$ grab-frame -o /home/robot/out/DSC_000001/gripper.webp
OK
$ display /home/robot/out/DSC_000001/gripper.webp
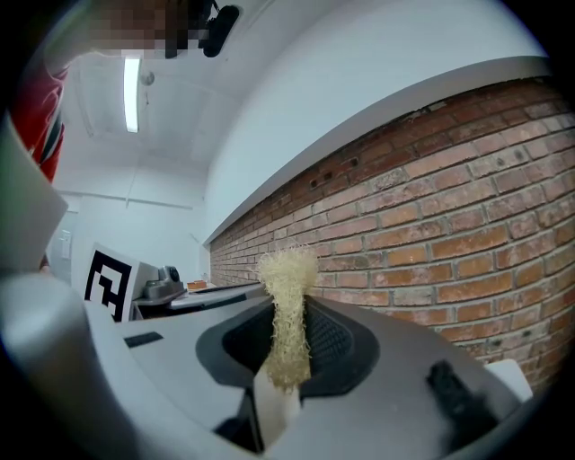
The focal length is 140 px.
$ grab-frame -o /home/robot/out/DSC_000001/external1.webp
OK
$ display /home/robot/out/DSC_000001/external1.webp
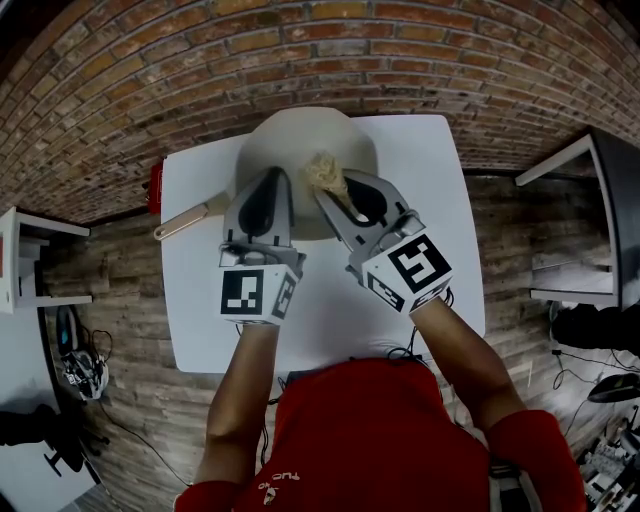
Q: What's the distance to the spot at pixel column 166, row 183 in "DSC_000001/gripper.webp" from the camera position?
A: Looks like 2.005 meters.
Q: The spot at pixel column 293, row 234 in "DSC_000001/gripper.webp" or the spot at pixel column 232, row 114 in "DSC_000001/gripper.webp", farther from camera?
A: The spot at pixel column 232, row 114 in "DSC_000001/gripper.webp" is further.
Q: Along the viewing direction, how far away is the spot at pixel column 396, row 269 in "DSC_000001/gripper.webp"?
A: Maybe 0.329 meters.
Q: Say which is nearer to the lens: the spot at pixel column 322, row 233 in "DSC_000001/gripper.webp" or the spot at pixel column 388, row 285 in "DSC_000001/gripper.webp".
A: Going with the spot at pixel column 388, row 285 in "DSC_000001/gripper.webp".
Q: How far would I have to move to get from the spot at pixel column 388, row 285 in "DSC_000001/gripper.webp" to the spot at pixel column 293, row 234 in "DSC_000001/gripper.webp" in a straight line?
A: Just about 0.458 meters.
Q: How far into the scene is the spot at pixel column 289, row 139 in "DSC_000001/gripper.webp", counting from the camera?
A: Around 0.537 meters.
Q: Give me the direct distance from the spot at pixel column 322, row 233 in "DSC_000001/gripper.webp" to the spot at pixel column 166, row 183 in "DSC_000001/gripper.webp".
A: Just about 3.052 meters.
